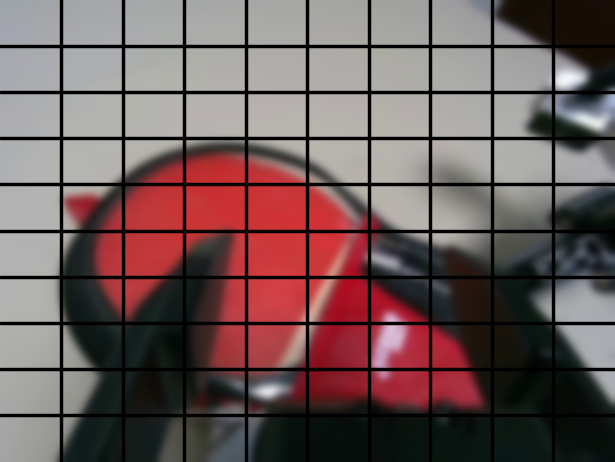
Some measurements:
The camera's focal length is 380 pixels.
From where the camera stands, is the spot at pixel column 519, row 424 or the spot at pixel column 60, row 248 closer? the spot at pixel column 519, row 424
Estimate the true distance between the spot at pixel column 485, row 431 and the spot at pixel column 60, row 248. 10 inches
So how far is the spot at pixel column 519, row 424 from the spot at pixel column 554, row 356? 1 inch
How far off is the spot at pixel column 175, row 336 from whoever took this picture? 3 inches
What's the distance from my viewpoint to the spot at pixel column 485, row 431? 2 inches
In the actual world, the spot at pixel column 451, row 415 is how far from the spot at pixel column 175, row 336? 2 inches
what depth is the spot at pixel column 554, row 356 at 3 inches
